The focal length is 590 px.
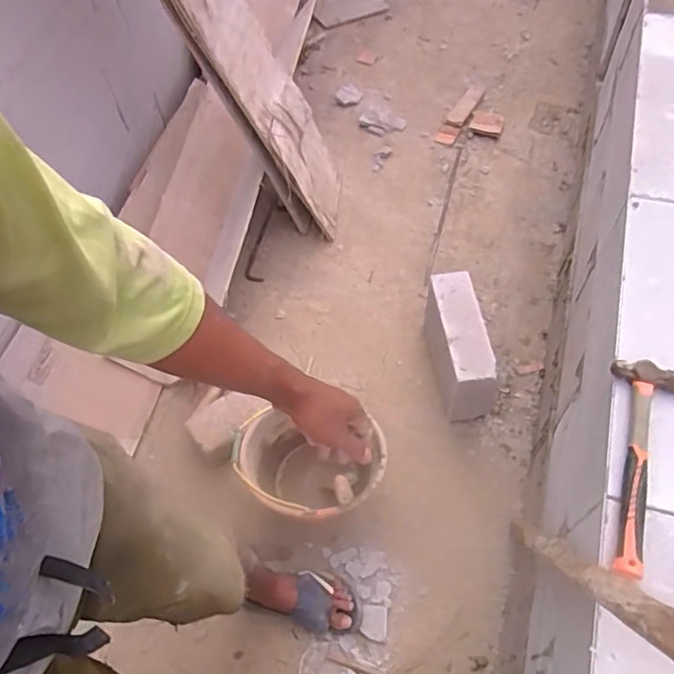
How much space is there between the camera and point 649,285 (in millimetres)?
1015

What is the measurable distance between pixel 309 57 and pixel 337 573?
2058 mm

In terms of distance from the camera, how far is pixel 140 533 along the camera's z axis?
2.241 ft

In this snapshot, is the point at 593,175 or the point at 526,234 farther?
the point at 526,234

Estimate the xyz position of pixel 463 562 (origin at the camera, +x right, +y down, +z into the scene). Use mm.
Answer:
(297, 532, 1355)

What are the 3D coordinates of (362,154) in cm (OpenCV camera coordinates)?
(9.0, -65.7, 216.9)

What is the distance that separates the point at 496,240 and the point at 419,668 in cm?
125.0

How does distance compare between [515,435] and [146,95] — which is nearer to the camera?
[515,435]

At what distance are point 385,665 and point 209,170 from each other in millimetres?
1561

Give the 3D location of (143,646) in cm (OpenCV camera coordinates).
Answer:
(-43.0, 68.9, 125.5)

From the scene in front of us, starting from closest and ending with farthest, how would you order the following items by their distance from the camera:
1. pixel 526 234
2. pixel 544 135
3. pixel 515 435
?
1. pixel 515 435
2. pixel 526 234
3. pixel 544 135

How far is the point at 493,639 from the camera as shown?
1.246 meters

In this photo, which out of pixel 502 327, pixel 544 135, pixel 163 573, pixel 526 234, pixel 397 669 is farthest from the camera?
pixel 544 135

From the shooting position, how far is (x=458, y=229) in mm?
1907

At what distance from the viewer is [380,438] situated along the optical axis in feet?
4.201

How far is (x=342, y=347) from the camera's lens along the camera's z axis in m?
1.690

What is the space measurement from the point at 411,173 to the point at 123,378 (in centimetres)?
118.2

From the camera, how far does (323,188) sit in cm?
192.3

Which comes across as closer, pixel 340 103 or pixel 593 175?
pixel 593 175

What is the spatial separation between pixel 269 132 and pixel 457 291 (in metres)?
0.660

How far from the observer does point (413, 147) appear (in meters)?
2.137

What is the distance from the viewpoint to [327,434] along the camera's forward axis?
648 millimetres

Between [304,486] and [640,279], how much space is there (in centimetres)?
87.6
